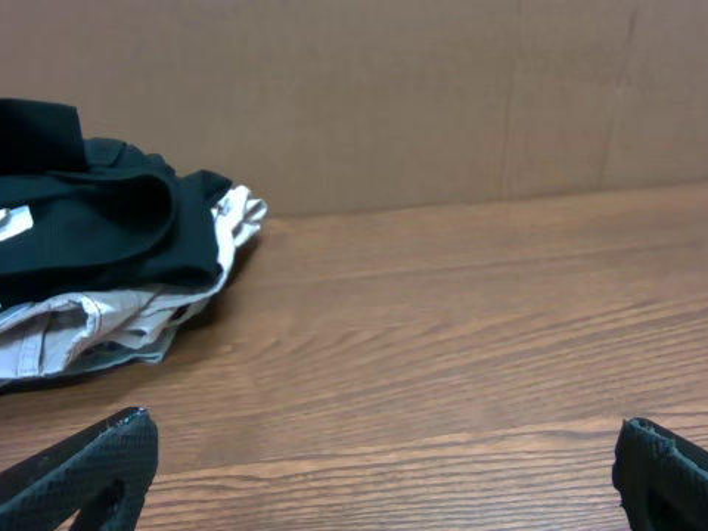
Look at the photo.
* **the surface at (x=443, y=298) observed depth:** 441 millimetres
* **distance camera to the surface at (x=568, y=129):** 592 millimetres
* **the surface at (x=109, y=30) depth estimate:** 513 millimetres
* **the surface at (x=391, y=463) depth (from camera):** 290 millimetres
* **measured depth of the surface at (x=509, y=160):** 608 millimetres
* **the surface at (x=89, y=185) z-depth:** 335 millimetres
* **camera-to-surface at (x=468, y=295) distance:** 442 millimetres
